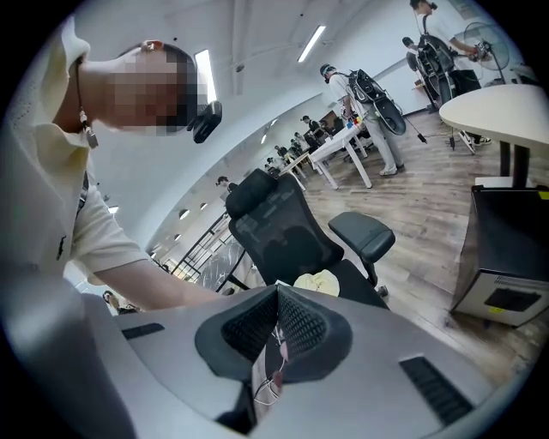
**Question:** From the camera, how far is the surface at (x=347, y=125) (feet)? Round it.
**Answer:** 6 ft

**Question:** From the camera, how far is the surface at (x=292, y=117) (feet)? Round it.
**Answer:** 16 ft

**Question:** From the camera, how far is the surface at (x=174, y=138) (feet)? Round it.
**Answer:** 10 ft

